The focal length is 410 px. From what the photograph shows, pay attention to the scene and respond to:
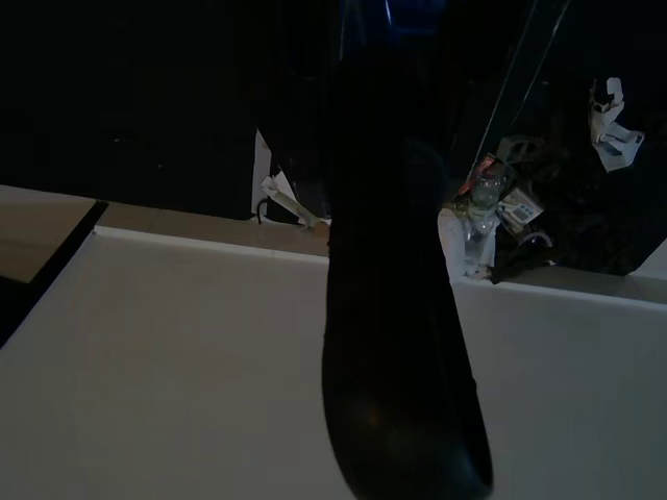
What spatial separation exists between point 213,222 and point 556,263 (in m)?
0.82

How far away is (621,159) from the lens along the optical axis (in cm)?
79.2

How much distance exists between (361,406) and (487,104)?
0.05 metres

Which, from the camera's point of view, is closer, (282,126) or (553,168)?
(282,126)

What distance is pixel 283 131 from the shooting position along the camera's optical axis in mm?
71

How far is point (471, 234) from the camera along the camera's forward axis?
2.944 feet

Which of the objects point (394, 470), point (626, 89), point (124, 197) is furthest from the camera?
point (124, 197)

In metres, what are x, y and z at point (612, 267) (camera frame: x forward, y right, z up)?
(0.947, 0.640, -0.024)

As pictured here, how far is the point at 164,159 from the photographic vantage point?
2.828 ft

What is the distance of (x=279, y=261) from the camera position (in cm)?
89.1

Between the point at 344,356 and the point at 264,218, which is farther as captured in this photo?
the point at 264,218

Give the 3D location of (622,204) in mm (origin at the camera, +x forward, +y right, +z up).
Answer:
(885, 621, 112)

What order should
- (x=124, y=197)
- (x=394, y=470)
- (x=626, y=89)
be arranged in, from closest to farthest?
1. (x=394, y=470)
2. (x=626, y=89)
3. (x=124, y=197)

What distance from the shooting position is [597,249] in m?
0.93

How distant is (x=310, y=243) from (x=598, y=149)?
60.2cm

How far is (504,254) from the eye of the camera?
91.6 cm

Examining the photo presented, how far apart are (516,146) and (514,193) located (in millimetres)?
91

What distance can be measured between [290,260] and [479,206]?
16.06 inches

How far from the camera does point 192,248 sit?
87.6 cm

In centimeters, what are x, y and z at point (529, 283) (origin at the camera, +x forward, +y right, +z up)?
(95.6, 45.2, -6.3)

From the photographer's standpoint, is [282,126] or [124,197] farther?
[124,197]

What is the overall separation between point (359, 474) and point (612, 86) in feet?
2.87

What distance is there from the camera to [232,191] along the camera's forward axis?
0.91m
